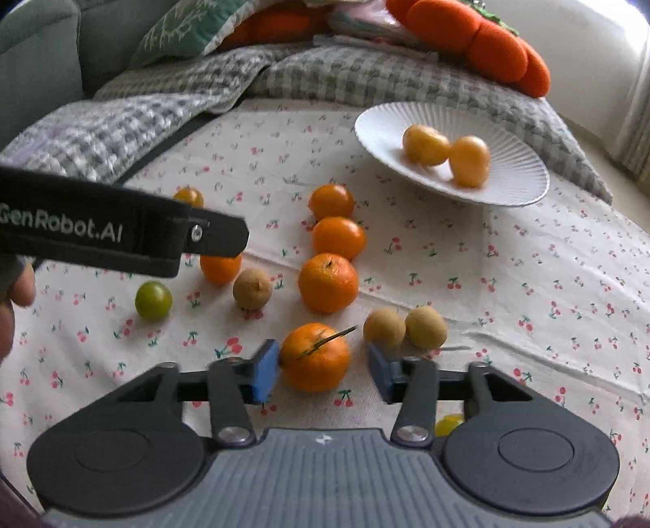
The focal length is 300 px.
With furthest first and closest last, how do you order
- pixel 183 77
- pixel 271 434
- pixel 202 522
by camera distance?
1. pixel 183 77
2. pixel 271 434
3. pixel 202 522

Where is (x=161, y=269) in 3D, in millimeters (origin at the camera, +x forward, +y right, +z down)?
(83, -49, -2)

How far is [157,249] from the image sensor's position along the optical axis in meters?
0.08

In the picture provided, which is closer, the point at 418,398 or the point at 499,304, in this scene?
the point at 418,398

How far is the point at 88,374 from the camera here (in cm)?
16.0

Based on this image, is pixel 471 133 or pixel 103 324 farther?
pixel 471 133

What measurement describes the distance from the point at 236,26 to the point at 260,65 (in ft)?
0.56

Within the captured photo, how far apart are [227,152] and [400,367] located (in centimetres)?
32.7

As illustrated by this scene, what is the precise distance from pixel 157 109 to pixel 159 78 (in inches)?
9.04

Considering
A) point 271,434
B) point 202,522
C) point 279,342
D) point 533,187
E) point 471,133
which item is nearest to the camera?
point 202,522

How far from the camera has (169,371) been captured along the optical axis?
0.271 feet

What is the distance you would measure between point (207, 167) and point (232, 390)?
0.989 ft

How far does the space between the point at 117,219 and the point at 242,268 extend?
15.1cm

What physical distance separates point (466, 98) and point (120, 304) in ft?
1.57

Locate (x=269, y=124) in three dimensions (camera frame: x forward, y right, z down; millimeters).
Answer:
(371, -72, -206)

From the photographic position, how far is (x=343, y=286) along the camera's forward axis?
0.18m

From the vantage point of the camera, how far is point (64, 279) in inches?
8.40

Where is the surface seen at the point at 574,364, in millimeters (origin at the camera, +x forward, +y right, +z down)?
(165, 195, 68)

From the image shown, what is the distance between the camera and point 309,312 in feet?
0.65

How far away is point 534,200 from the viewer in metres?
0.21

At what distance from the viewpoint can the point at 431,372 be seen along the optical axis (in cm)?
8.6

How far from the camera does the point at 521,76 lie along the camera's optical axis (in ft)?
1.15

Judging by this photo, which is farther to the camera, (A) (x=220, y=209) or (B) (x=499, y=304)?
(A) (x=220, y=209)
